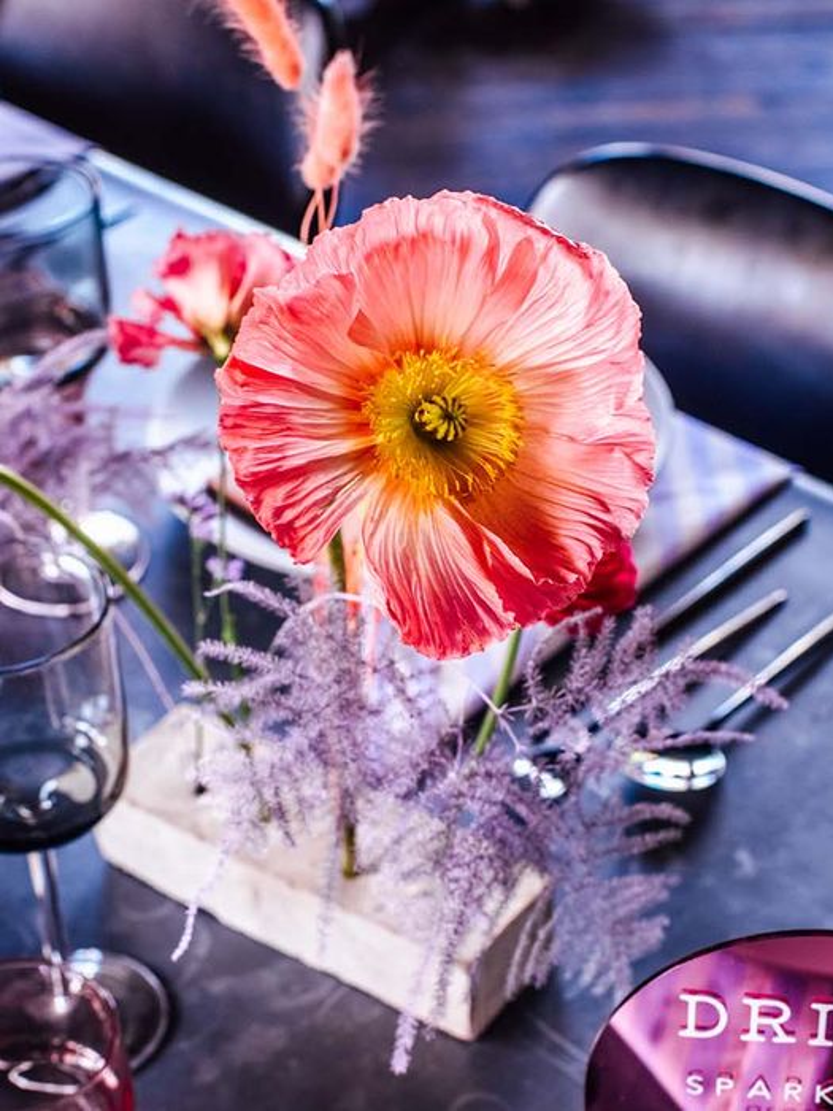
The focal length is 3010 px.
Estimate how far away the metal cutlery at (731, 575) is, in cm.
157.2
